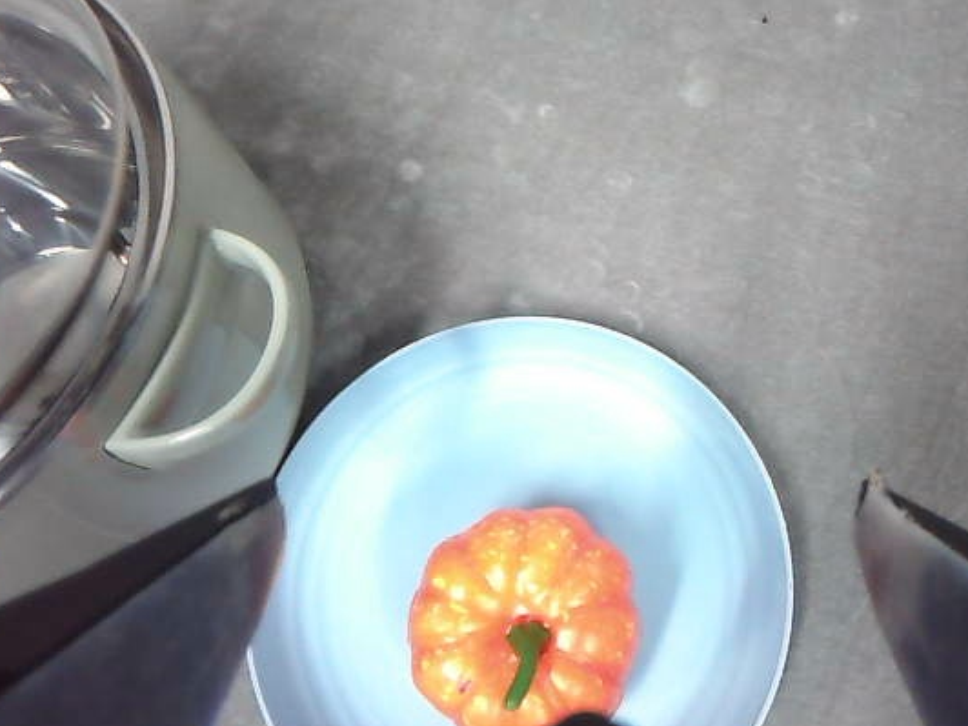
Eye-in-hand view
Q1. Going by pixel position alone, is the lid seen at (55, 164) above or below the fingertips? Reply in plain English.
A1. The lid seen at (55, 164) appears above the fingertips in the picture.

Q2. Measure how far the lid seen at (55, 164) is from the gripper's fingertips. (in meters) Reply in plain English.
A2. Around 0.314 meters to the lid seen at (55, 164).

